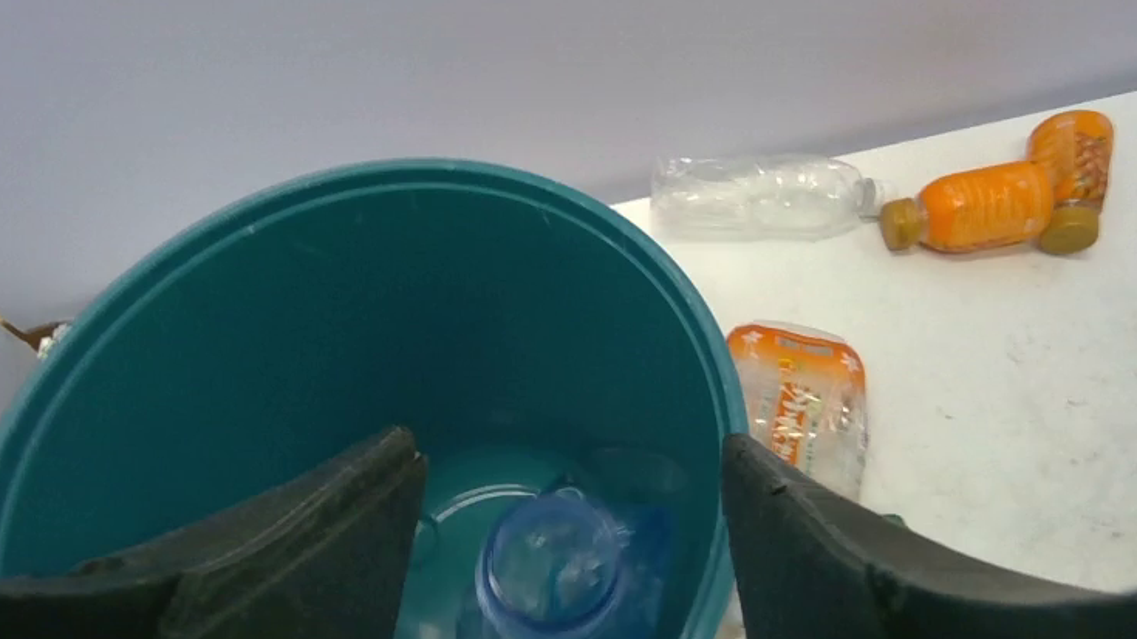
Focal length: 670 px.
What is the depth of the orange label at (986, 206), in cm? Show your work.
Physical span ≈ 6.2 cm
Endpoints: (980, 169), (993, 246)
Span in pixels = √((993 − 980)² + (246 − 169)²) = 78 px
Distance = focal length × physical span / span in pixels = 670 × 6.2 / 78 = 53.3 cm
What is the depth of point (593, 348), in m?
0.31
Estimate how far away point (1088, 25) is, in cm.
58.1
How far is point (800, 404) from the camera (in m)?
0.43
